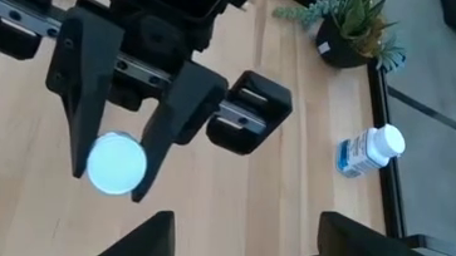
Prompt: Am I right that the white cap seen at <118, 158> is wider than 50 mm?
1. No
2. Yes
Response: 1

